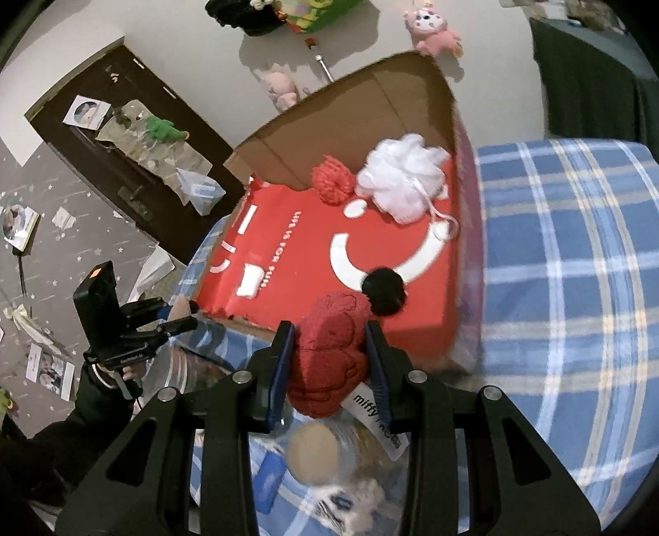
(1) What's the 3D distance the surface at (358,147) to the red plush toy seen at (329,354)?
Solution: ~30.3 centimetres
(2) What distance separates the surface at (216,316) from the camera?
Solution: ~32.6 centimetres
(3) Please identify which of the red plush toy seen at (329,354) and the surface at (358,147) is nearest the camera.
Solution: the red plush toy seen at (329,354)
(4) Quick one: depth of the surface at (452,86)?
Solution: ~79.8 centimetres
(5) Work out which of the surface at (233,63) and the surface at (434,182) is closer to the camera.
Solution: the surface at (434,182)
(6) Quick one: the surface at (287,406) or the surface at (206,180), which is farther out from the camera?
Solution: the surface at (206,180)
(7) what is distance between the surface at (452,86) and the surface at (233,63)
Solution: ~109.1 centimetres
